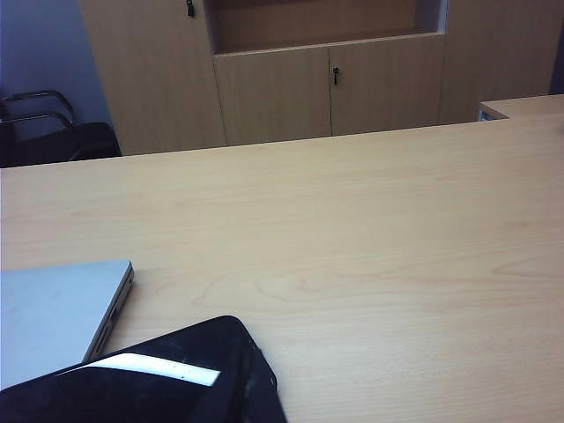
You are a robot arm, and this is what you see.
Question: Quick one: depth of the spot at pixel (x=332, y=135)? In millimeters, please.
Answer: 1960 millimeters.

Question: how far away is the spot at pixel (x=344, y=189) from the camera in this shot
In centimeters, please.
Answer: 53 centimeters.

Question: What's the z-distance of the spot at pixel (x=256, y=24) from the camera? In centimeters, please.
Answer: 212 centimeters.

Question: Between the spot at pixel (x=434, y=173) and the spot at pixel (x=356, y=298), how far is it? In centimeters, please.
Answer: 28 centimeters.

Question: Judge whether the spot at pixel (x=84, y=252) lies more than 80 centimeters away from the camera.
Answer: No.

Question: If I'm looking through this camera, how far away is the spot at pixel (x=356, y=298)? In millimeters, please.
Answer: 340 millimeters.

